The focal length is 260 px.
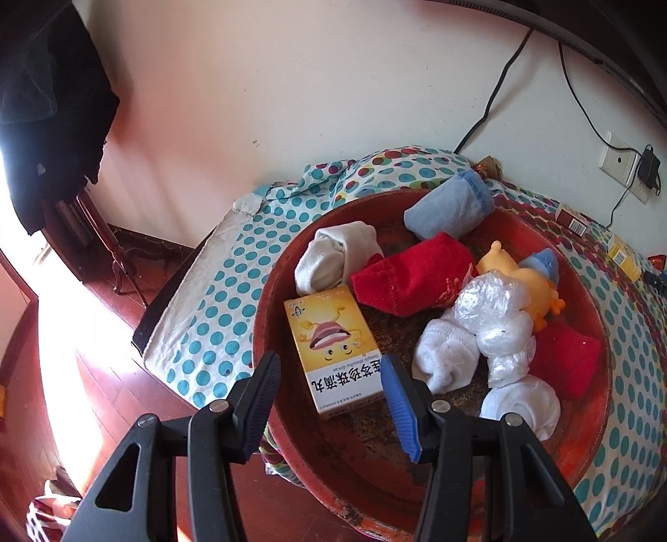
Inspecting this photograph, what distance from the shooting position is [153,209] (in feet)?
3.11

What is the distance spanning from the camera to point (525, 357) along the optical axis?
0.12 meters

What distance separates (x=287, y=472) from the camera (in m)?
0.24

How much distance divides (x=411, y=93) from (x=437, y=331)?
40.4cm

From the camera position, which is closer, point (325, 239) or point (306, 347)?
point (306, 347)

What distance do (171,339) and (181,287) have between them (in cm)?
11.3

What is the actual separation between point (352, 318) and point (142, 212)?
1345mm

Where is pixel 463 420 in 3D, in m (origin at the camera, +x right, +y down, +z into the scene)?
(0.043, 0.042, 0.066)

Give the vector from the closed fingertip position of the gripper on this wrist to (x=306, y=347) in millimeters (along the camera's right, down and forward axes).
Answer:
(-15, 4, 32)

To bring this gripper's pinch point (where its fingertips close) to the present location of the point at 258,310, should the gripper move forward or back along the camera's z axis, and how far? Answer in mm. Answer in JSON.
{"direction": "forward", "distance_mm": 43}

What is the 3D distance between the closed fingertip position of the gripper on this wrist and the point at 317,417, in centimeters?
6.2

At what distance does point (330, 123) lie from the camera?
0.43 meters

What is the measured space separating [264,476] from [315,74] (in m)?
0.99

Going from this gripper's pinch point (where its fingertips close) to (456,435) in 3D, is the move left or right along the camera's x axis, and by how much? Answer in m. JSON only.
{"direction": "right", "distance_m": 0.038}

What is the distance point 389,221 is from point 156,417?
27.3cm

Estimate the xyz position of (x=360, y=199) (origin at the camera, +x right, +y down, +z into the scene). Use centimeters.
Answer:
(3.3, -9.2, 25.4)

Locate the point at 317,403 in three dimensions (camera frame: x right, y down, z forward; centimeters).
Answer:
(-0.7, 6.8, 14.0)

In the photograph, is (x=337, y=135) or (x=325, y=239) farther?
(x=337, y=135)

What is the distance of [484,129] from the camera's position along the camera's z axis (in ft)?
1.04

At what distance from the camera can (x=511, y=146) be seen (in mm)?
314

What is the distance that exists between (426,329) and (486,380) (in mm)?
69

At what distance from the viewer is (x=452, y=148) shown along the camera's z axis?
37.5 cm

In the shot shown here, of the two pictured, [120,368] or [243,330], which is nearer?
[243,330]

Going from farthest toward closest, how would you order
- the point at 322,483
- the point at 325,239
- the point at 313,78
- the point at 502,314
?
the point at 313,78, the point at 325,239, the point at 502,314, the point at 322,483

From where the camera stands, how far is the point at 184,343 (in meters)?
0.37

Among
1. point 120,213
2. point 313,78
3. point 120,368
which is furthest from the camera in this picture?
point 120,213

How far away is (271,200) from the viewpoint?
1.809 feet
